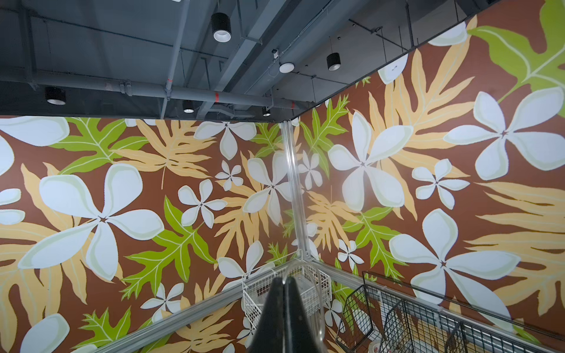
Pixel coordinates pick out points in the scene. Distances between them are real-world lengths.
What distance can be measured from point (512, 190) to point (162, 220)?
76.6 cm

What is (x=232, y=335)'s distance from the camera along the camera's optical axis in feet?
2.131

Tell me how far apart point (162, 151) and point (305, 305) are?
2.001 feet

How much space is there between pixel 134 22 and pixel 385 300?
3.593 metres

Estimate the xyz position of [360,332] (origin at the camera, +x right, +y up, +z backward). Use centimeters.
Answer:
(26.0, -48.4, -65.4)

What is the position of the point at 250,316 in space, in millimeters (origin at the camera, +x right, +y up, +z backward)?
(-100, -431, -652)

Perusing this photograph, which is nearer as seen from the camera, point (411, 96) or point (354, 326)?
point (411, 96)

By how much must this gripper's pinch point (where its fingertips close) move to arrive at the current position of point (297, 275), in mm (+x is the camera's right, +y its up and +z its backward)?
(64, -309, -673)

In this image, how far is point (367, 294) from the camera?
57.3 cm

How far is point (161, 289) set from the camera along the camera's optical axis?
1.787 ft

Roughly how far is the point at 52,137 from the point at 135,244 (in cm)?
29.2

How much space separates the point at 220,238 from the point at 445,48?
716mm

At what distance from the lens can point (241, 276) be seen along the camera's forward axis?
67.8 cm

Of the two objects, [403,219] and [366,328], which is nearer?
[403,219]

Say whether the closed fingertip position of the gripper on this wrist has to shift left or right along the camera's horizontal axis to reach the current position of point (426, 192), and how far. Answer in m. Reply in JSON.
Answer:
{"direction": "right", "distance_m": 0.323}

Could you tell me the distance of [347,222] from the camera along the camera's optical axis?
2.098 ft

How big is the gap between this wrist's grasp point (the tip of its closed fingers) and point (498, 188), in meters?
0.459

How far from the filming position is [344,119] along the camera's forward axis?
0.593m

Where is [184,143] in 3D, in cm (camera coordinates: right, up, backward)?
(-29.5, 9.1, -60.6)

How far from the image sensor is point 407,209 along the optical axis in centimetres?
47.9

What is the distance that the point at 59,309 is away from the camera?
43.6 cm

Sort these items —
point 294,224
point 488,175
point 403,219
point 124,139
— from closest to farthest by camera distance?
point 488,175
point 403,219
point 124,139
point 294,224

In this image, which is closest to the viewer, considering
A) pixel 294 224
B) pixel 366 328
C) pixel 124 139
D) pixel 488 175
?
pixel 488 175

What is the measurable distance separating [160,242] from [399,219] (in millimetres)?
639

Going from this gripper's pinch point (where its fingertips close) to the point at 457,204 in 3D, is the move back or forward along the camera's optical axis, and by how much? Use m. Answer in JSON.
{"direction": "forward", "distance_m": 0.303}

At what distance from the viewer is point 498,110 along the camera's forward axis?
33.6 cm

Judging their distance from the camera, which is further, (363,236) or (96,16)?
(96,16)
